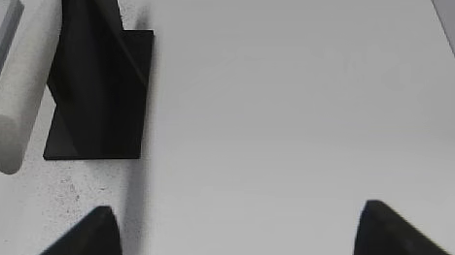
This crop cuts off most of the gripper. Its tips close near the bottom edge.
Query: Going 50cm along the direction the fingers point: short of the black stand at (97, 75) still? (Y/N)
Result: N
Query: If I wanted my jaws lined up with the black stand at (97, 75), how far would I slide sideways?
Result: Left: 11.0cm
